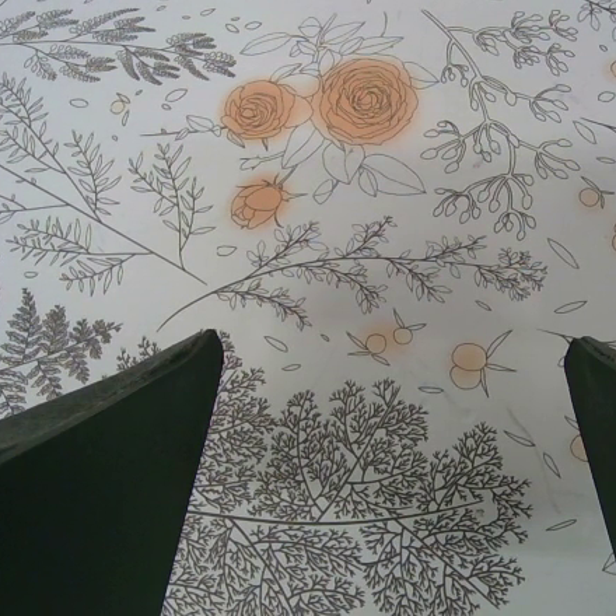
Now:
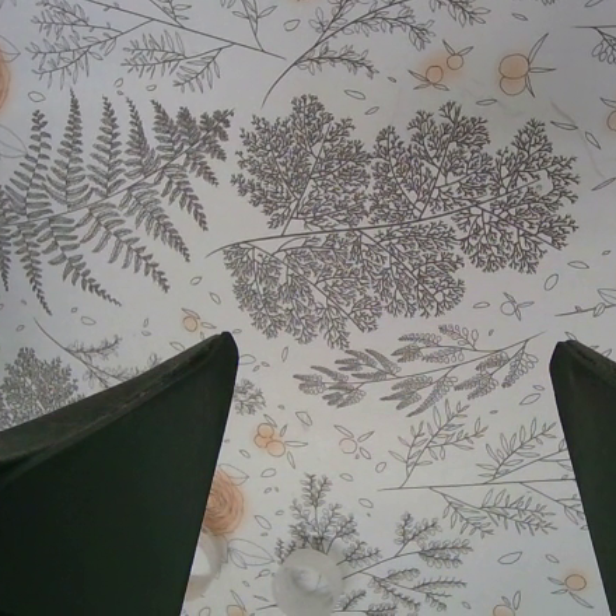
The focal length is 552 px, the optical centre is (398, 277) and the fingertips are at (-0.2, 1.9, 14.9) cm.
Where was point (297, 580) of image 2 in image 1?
out of view
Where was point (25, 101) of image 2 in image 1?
out of view
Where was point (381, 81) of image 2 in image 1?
[311, 337]
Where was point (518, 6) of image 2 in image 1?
[483, 294]
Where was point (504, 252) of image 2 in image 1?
[422, 596]
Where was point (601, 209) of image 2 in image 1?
[555, 559]
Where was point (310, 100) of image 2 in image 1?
[219, 336]
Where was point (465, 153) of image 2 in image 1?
[394, 446]
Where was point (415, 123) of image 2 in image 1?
[340, 395]
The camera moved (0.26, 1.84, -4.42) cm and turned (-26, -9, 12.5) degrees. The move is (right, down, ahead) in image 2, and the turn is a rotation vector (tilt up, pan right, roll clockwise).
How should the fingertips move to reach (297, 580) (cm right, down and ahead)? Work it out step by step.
In image 1: out of view, so can't triangulate
Depth ≈ 27.3 cm
Right of the camera ≈ -5.1 cm
Down from the camera ≈ 15.1 cm
From the fingertips = (right, down, depth) − fingertips = (-5.1, 15.1, 27.3) − (-0.2, 1.9, 14.9) = (-4.9, 13.2, 12.4) cm
Between the fingers? no
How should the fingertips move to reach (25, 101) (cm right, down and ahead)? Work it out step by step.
In image 1: out of view, so can't triangulate
Depth ≈ 26.0 cm
Right of the camera ≈ -17.8 cm
Down from the camera ≈ -8.4 cm
From the fingertips = (right, down, depth) − fingertips = (-17.8, -8.4, 26.0) − (-0.2, 1.9, 14.9) = (-17.6, -10.3, 11.1) cm
Between the fingers? no
